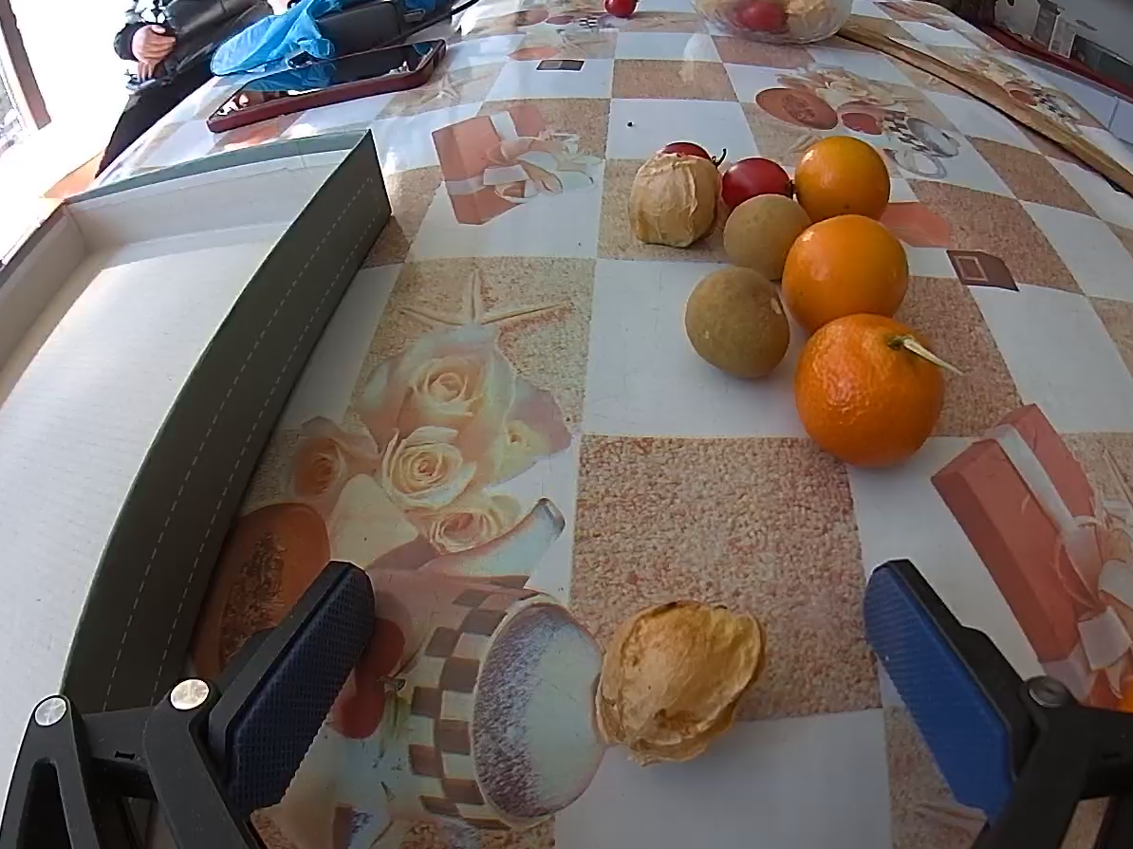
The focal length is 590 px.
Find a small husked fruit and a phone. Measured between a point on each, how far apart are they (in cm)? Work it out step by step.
Small husked fruit: pixel (733, 314), depth ≈ 11.7 cm
Phone: pixel (391, 69), depth ≈ 25.9 cm
Gap across the image ≈ 21.7 cm
Depth gap = 25.9 - 11.7 = 14.2 cm
Straight-line distance = sqrt(gap across the image^2 + depth gap^2) = sqrt(21.7^2 + 14.2^2) = 25.9 cm
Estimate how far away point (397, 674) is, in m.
0.09
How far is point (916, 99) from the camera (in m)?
0.24
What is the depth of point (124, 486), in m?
0.10
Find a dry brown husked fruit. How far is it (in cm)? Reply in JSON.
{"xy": [680, 665], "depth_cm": 7.2}
